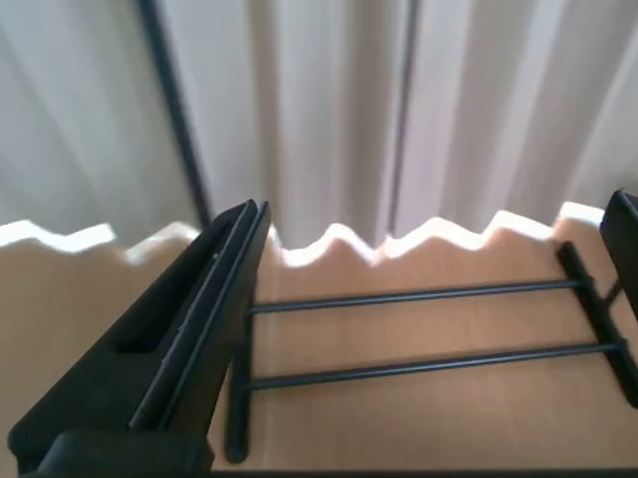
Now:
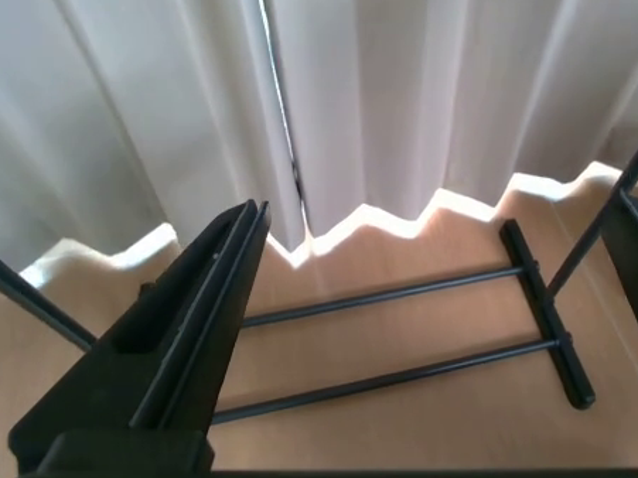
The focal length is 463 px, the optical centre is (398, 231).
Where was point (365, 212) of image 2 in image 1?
[436, 224]
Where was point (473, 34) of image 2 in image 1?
[554, 69]
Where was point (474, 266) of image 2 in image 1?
[533, 278]
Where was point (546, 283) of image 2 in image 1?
[602, 297]
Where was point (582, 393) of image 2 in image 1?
out of view
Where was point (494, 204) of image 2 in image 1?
[551, 225]
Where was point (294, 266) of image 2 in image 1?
[373, 263]
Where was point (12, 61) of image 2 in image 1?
[205, 49]
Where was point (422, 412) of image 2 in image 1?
[490, 395]
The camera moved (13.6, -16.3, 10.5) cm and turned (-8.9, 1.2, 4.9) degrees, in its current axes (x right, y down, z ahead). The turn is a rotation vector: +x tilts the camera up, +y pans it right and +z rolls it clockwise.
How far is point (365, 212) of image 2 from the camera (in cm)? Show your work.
In image 1: (436, 224)
Lens distortion: small
Without the rotation = (436, 224) rotated by (8.9, -1.2, -4.9) degrees = (423, 149)
Parallax in y = 149 - 212 = -63 px
Pixels from centre = 149 - 231 = -82 px
Depth = (focal length * move down - pixels from centre * move ahead) / parallax = (463 * (-16.3) - (-82) * 10.5) / (-63) = (-7546.9 - (-861)) / (-63) = -6685.9 / (-63) = 106.1 cm
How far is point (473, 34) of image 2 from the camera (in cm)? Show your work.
In image 1: (554, 69)
Lens distortion: small
Without the rotation = (554, 69) rotated by (8.9, -1.2, -4.9) degrees = (536, -29)
Parallax in x = 536 - 473 = 63 px
Pixels from centre = 536 - 398 = 138 px
Depth = (focal length * move right - pixels from centre * move ahead) / parallax = (463 * 13.6 - 138 * 10.5) / 63 = (6296.8 - 1449) / 63 = 4847.8 / 63 = 76.9 cm
